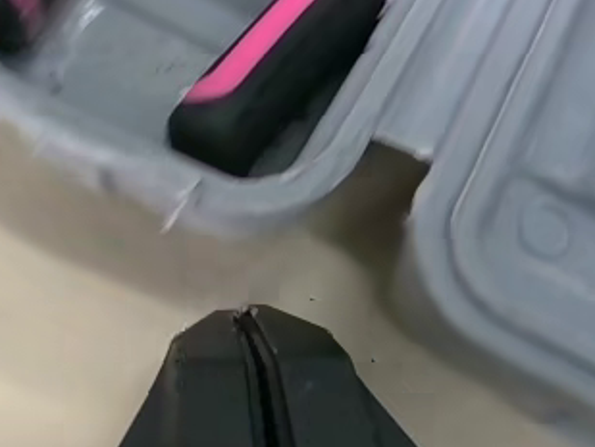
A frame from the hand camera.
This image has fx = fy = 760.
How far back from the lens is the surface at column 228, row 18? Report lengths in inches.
It's 4.6 inches away.
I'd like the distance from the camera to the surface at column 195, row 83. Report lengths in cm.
Roughly 10.6 centimetres from the viewpoint.
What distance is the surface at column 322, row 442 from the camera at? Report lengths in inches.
Approximately 2.6 inches.
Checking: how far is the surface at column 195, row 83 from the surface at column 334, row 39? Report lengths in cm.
~2.0 centimetres
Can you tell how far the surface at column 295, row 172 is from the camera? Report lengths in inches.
3.8 inches from the camera.
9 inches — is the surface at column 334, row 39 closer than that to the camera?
yes
